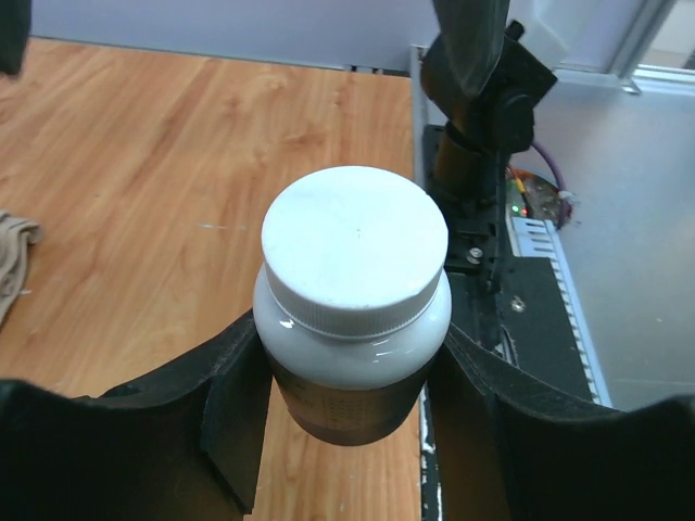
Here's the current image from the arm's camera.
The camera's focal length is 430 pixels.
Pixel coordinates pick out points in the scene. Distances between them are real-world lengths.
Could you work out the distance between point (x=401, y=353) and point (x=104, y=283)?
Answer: 29.5 centimeters
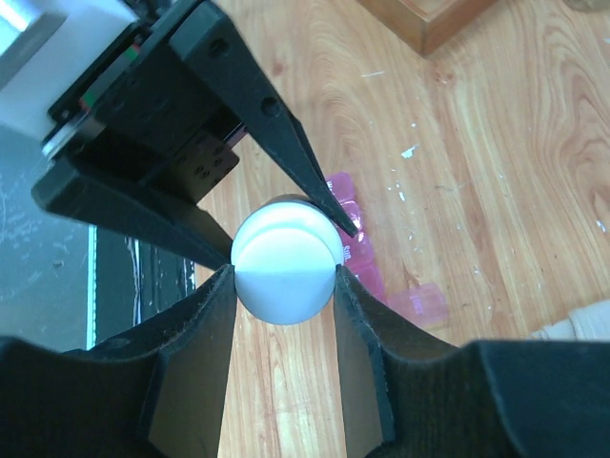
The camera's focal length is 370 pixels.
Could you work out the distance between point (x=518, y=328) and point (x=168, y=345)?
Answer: 29.1 centimeters
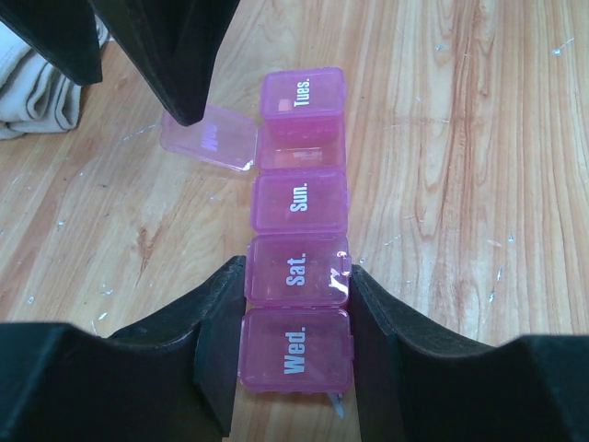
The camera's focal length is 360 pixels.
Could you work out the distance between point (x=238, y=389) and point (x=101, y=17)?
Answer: 13.2 centimeters
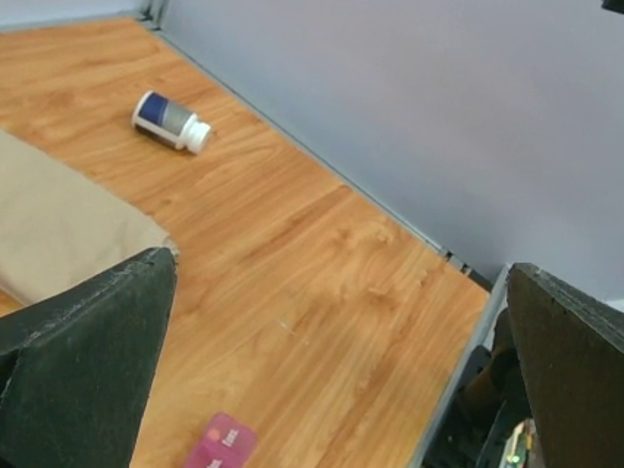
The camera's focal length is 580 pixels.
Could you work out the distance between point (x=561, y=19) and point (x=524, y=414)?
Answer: 48.4 centimeters
